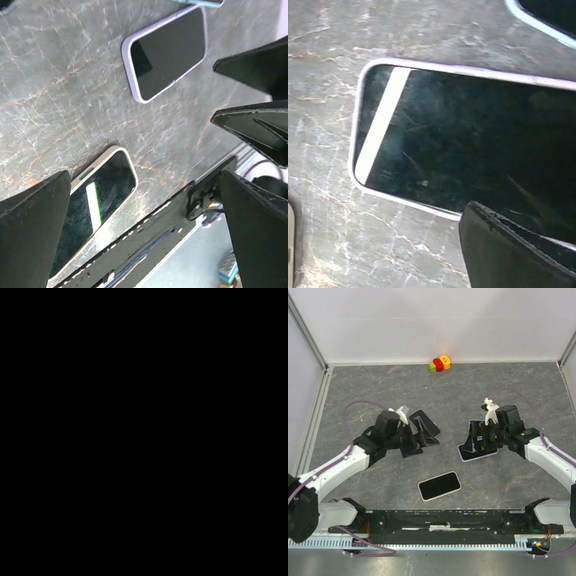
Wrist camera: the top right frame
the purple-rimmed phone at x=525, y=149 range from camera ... 20 cm
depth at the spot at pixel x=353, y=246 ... 25 cm
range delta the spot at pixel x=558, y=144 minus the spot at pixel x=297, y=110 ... -5 cm
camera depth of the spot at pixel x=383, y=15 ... 22 cm
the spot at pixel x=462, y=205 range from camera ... 21 cm
